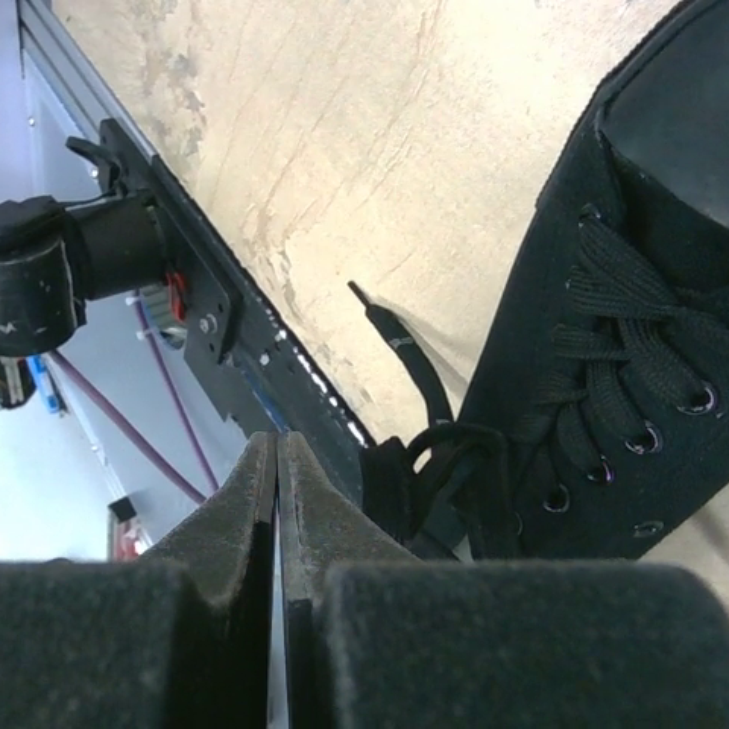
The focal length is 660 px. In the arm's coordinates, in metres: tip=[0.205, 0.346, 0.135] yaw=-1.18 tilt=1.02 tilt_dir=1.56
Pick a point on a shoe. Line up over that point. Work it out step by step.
Shoe: pixel (708, 315)
Spot straight below the gripper: (529, 340)
Error right in the picture ≈ 0.049 m
Error up in the picture ≈ 0.032 m
Picture right, in the arm's axes = (cos(yaw), sin(yaw)) = (cos(-1.18), sin(-1.18)) = (0.381, -0.925)
Picture up, in the arm's axes = (-sin(yaw), cos(yaw)) = (0.925, 0.381)
Move = error right * picture right + error up * picture up = 0.049 * (0.381, -0.925) + 0.032 * (0.925, 0.381) = (0.048, -0.033) m
New position = tip + move = (0.205, 0.346) + (0.048, -0.033) = (0.253, 0.313) m
Distance to move = sqrt(0.048^2 + (-0.033)^2) = 0.058 m
Lined up before moving (within 0.02 m)? 0.058 >= 0.02, so no
